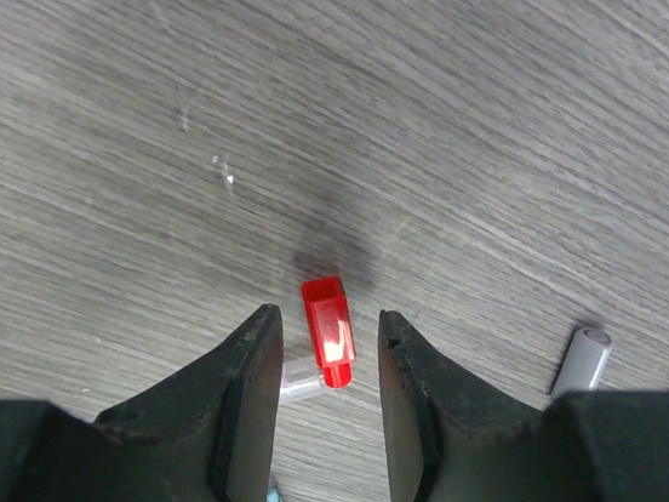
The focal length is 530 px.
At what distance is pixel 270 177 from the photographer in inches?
5.59

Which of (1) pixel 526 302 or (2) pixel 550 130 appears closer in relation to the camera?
(2) pixel 550 130

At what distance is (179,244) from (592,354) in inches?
5.37

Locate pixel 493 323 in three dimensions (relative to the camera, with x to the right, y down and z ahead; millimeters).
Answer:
(52, 24, 172)

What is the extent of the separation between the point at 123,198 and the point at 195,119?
29 mm

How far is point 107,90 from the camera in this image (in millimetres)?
128

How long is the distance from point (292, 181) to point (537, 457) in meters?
0.11

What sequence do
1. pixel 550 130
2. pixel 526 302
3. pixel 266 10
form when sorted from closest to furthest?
1. pixel 266 10
2. pixel 550 130
3. pixel 526 302

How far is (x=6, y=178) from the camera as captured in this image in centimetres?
13.4

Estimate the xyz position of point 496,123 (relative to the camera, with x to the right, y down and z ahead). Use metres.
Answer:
(0.044, -0.035, 0.144)

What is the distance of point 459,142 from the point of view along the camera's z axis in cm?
14.4

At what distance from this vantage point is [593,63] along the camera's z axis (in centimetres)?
14.0

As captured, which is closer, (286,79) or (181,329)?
(286,79)

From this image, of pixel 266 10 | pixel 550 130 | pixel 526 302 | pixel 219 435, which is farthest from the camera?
pixel 526 302

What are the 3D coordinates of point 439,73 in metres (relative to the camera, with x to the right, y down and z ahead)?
(0.027, -0.046, 0.136)

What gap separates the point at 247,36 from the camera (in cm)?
12.7

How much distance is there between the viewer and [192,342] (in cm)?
16.0

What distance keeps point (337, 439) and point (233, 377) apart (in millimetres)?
104

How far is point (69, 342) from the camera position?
15.5 cm

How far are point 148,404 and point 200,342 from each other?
0.08 m

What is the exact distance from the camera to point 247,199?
0.14 meters

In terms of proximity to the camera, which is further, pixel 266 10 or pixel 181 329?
pixel 181 329

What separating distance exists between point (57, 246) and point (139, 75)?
0.05 metres
